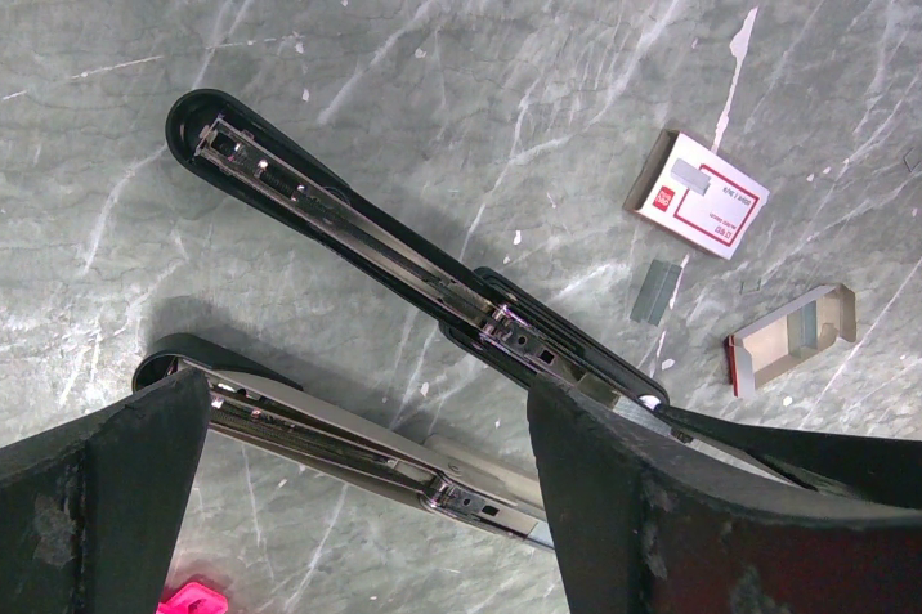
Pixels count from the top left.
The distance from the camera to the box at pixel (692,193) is 10 in.
